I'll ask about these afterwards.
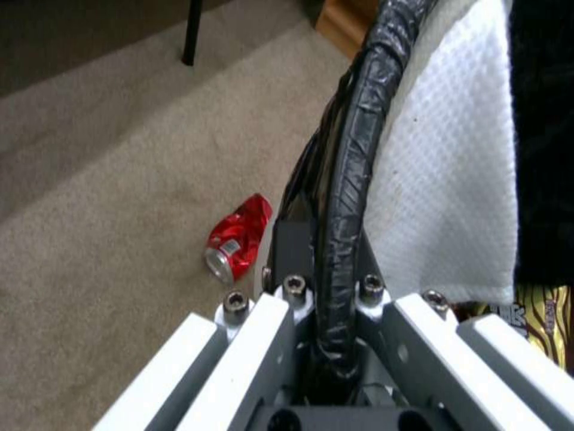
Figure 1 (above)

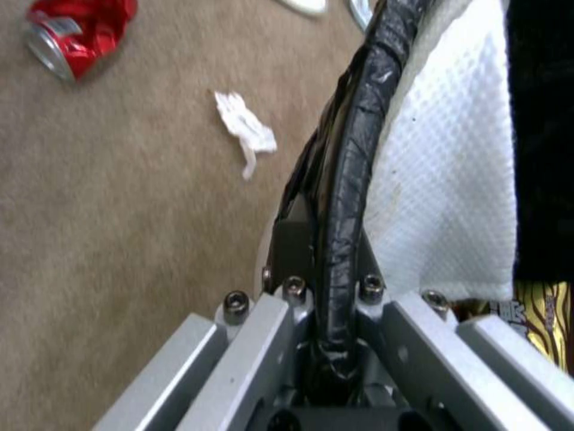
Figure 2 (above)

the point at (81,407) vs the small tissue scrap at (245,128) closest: The point at (81,407)
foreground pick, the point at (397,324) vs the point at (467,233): The point at (397,324)
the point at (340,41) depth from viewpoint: 30.3 inches
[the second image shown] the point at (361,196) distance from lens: 3.6 inches
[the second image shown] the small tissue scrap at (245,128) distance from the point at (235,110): 1.0 inches
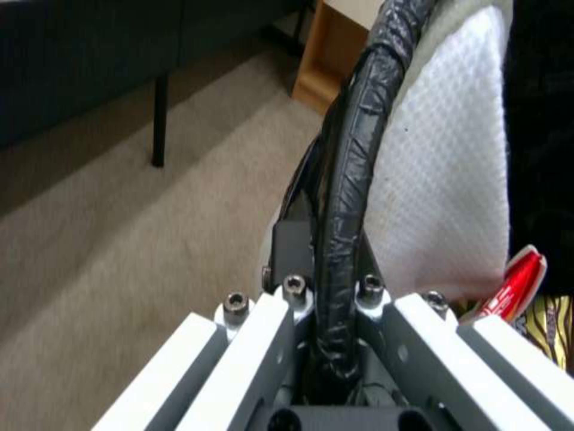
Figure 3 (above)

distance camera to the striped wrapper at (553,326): 7.4 inches
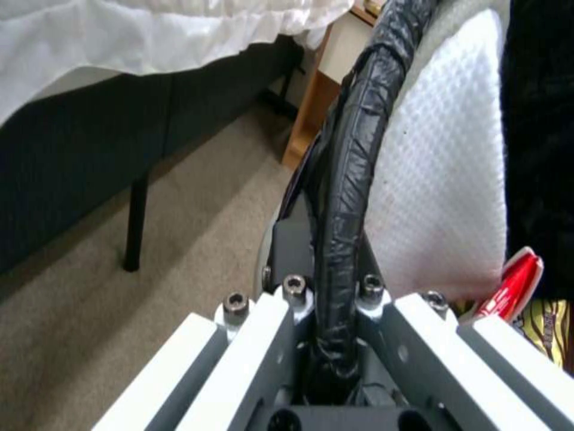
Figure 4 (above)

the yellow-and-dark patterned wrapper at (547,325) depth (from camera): 7.2 inches
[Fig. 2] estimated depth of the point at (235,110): 18.5 inches
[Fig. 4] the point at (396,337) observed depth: 3.1 inches
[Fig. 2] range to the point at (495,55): 3.8 inches
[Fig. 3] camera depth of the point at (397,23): 3.6 inches
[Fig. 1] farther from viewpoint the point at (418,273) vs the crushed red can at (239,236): The crushed red can at (239,236)
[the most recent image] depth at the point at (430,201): 4.9 inches
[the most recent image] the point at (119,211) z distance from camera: 23.3 inches
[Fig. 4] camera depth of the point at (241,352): 2.7 inches
